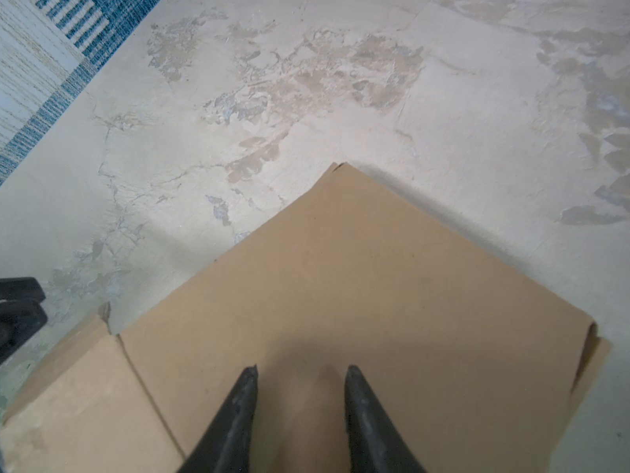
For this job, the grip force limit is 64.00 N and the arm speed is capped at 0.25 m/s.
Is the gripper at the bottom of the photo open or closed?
The gripper is open, with a gap between its two fingers.
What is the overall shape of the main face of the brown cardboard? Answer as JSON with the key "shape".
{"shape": "rectangular"}
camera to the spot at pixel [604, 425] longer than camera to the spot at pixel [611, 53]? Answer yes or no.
no
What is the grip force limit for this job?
64.00 N
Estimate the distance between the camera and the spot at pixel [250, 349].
~10.7cm
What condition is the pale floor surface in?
It is worn, with cracks and patches where the surface has flaked.
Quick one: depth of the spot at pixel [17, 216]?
~30.2cm
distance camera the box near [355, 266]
~13.3cm
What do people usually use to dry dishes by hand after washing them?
A tea towel
